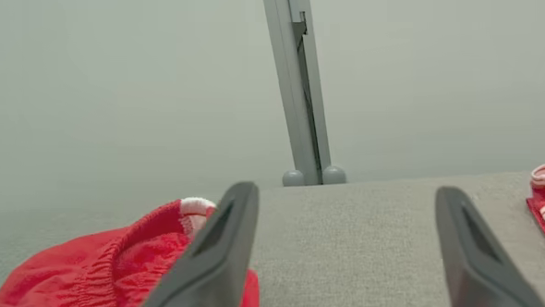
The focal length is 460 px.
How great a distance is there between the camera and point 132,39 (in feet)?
2.485

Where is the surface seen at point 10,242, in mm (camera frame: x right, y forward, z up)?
(-255, 487, -89)

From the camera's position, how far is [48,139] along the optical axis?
2.883ft

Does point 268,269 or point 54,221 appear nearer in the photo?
point 268,269

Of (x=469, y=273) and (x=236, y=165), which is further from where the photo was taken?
(x=236, y=165)

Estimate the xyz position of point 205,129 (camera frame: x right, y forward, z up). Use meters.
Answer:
(-0.110, 0.795, 0.039)

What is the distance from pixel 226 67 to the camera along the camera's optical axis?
2.427 ft

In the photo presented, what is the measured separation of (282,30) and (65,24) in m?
0.343

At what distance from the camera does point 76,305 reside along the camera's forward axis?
0.227 metres

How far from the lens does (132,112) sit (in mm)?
814

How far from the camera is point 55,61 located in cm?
80.6

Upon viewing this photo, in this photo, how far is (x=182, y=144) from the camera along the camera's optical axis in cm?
81.9

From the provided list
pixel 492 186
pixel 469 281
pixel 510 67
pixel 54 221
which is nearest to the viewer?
pixel 469 281

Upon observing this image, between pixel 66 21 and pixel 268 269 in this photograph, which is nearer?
pixel 268 269

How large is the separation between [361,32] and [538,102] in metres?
0.293

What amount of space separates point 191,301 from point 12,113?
91.1cm

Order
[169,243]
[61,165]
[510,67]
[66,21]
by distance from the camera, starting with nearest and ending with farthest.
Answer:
1. [169,243]
2. [510,67]
3. [66,21]
4. [61,165]

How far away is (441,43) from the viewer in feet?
2.130

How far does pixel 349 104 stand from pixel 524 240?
0.434 m

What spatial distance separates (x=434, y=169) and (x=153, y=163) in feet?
1.611

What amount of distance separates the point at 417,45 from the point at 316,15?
15.6cm

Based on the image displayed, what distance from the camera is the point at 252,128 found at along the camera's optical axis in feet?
2.539

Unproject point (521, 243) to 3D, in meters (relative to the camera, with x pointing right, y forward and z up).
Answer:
(0.190, 0.320, -0.069)
